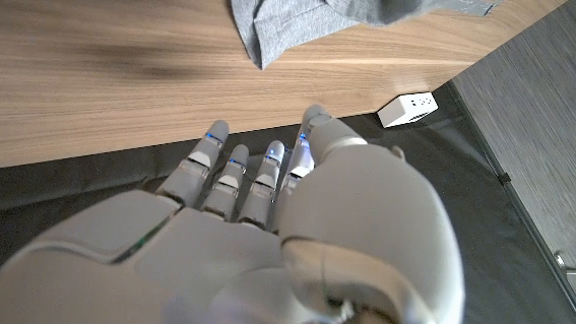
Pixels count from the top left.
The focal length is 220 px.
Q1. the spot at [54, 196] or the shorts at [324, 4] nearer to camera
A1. The shorts at [324, 4], it seems.

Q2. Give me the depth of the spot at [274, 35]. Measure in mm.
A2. Close to 220 millimeters.

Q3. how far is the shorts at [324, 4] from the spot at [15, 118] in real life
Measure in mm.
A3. roughly 304 millimeters

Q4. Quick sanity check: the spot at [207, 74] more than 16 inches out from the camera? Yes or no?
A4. No

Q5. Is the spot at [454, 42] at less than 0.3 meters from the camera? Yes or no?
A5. No

